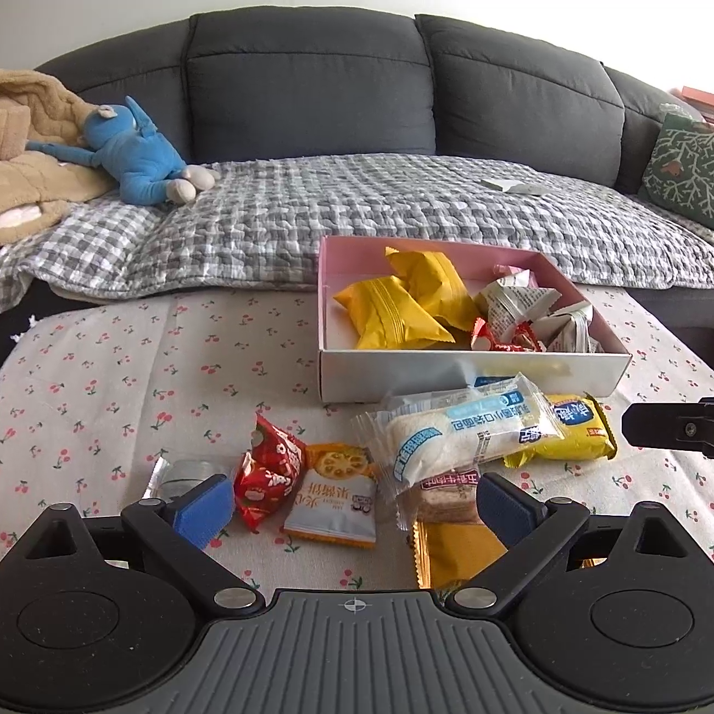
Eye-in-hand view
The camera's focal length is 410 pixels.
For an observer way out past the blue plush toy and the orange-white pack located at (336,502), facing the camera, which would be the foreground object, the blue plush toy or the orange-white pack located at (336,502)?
The blue plush toy.

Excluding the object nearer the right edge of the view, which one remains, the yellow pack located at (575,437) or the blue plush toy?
The blue plush toy.

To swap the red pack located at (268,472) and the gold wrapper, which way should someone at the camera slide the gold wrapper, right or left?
Left.

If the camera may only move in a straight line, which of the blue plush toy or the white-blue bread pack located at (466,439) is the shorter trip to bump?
The white-blue bread pack.

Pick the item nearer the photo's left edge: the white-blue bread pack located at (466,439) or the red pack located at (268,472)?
The red pack.

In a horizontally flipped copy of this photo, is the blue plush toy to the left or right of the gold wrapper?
Right.

